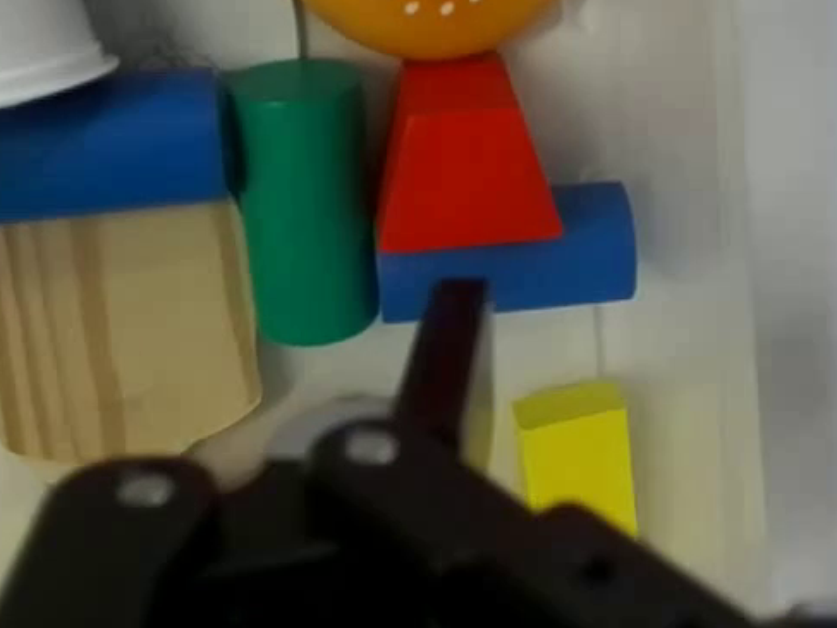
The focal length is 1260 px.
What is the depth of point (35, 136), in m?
0.252
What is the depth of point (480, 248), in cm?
28.5
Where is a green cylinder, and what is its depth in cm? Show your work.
Position in the image: (299, 97)
Opposite edges: (291, 60), (320, 342)
Apparent size = sqrt((320 - 291)**2 + (342 - 60)**2) = 283 px
Physical size ~ 6.4 cm
Depth = focal length * physical size / apparent size = 1260 * 6.4 / 283 = 28.5 cm
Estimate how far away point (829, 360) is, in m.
0.180
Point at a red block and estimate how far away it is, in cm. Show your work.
Position in the image: (461, 174)
Opposite edges: (452, 62), (471, 247)
Apparent size = sqrt((471 - 452)**2 + (247 - 62)**2) = 186 px
Physical size ~ 4.2 cm
Depth = focal length * physical size / apparent size = 1260 * 4.2 / 186 = 28.5 cm
